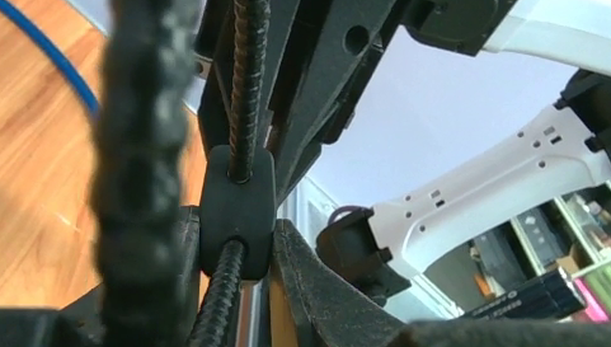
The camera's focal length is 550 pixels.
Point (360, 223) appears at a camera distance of 0.535 metres.
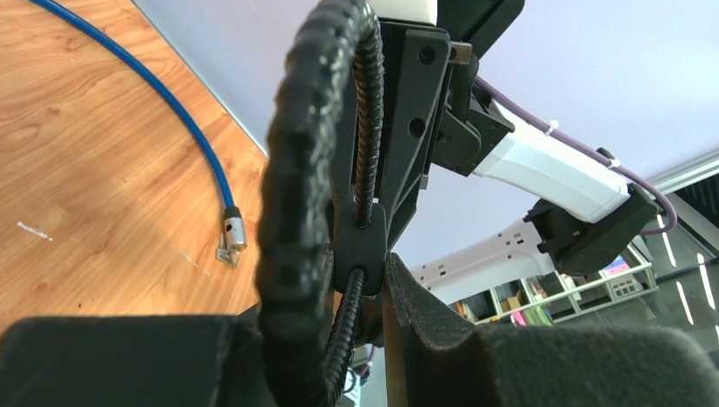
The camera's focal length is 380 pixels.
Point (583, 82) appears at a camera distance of 0.667 metres.
